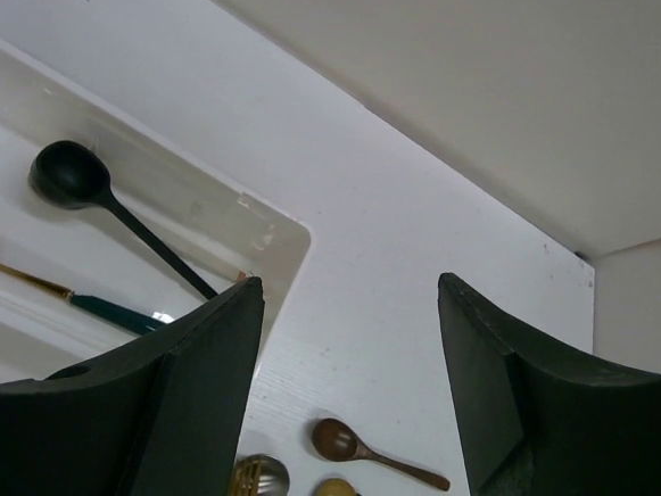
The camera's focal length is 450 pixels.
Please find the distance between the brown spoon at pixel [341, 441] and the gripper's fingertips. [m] 0.286 meters.
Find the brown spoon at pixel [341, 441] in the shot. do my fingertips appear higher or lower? Higher.
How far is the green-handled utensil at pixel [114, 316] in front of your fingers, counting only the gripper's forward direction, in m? 0.082 meters.
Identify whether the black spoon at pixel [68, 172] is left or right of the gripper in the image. Left.
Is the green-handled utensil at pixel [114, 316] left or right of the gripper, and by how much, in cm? Left by 18.2 centimeters.
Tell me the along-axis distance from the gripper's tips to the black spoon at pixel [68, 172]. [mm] 150 millimeters.
